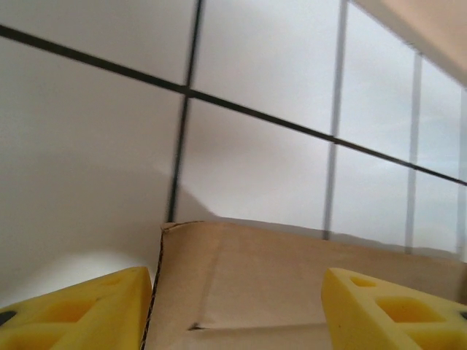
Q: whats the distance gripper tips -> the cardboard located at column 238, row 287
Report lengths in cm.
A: 5.0
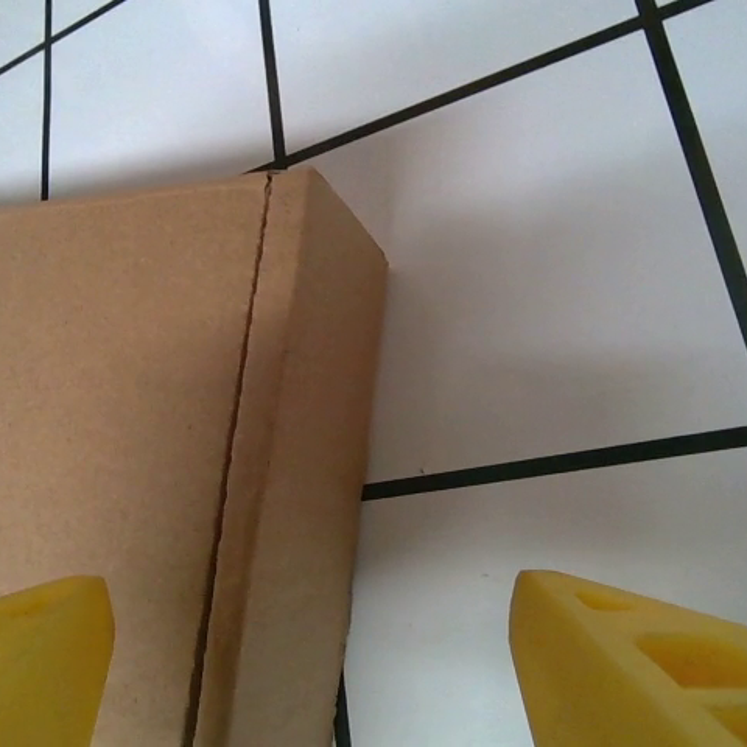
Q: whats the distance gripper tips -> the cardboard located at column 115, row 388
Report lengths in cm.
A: 6.0
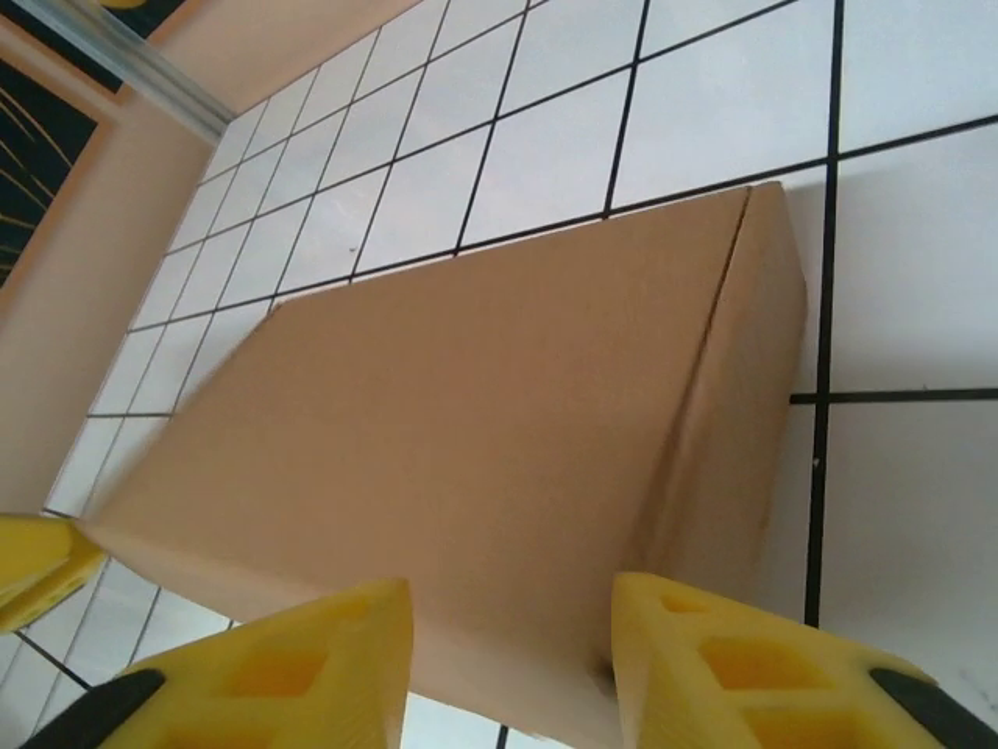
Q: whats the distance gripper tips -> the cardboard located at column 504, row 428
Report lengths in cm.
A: 7.4
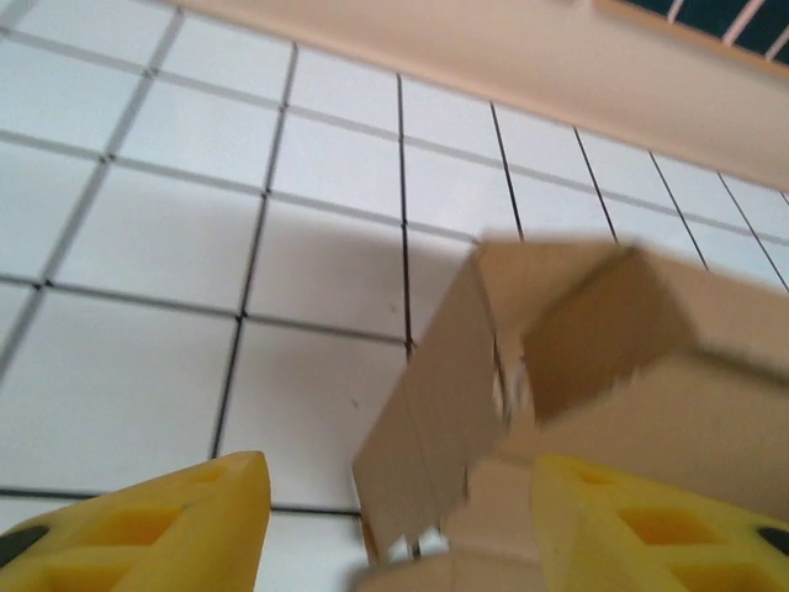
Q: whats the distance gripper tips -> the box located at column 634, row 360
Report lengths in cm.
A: 8.2
